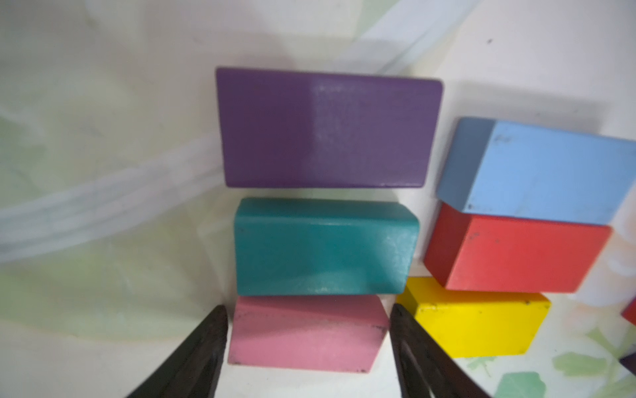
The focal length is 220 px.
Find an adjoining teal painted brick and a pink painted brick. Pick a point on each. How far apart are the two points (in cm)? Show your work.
Adjoining teal painted brick: at (323, 248), depth ≈ 7.4 cm
Pink painted brick: at (302, 339), depth ≈ 8.5 cm
Offset across the image ≈ 3.6 cm
Depth offset = 8.5 − 7.4 = 1.1 cm
Distance = √(offset across the image² + depth offset²) = √(3.6² + 1.1²) = 3.8 cm
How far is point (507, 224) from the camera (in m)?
0.08
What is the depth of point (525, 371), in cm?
13.4
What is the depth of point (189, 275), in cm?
9.0
